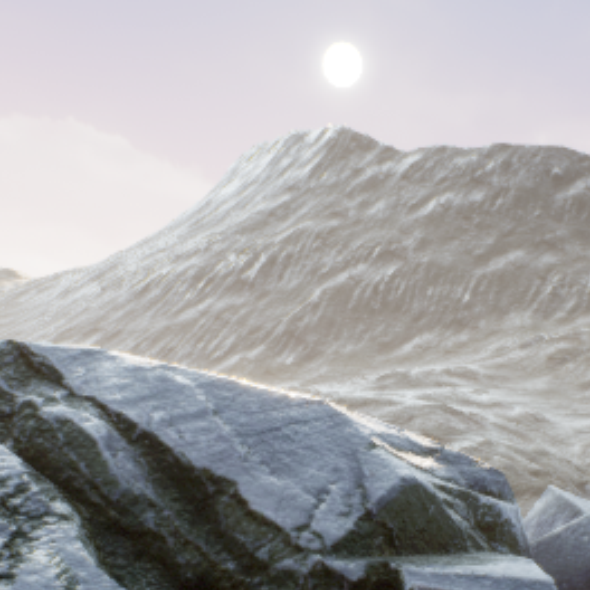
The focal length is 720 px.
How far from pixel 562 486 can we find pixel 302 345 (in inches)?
1939

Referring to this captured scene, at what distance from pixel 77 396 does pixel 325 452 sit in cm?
447

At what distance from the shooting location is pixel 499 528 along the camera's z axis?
14.1 metres

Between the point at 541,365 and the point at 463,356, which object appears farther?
the point at 463,356

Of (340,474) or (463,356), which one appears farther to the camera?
(463,356)

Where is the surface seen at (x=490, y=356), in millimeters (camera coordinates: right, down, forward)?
(18303, 5883, 64928)

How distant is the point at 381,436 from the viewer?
13.6 m

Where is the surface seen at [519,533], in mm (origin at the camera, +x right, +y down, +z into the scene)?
(4908, 5181, 14497)

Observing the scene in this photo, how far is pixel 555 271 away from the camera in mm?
78743

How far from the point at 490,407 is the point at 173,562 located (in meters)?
37.9

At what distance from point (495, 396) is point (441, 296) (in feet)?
101

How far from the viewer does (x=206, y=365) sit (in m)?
79.1

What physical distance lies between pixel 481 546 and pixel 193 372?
6602 mm

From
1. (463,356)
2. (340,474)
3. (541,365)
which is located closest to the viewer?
(340,474)

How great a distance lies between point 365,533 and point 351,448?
204 cm

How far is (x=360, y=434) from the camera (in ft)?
43.1

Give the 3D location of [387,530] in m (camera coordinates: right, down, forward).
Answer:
(1.56, 3.96, 11.37)

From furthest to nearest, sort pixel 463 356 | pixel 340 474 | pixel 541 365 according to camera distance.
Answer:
1. pixel 463 356
2. pixel 541 365
3. pixel 340 474

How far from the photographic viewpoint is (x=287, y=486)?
11549 millimetres

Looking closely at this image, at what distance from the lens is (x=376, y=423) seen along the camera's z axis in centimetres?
1420

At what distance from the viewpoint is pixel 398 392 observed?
4741 centimetres

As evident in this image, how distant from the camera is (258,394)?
45.2 ft
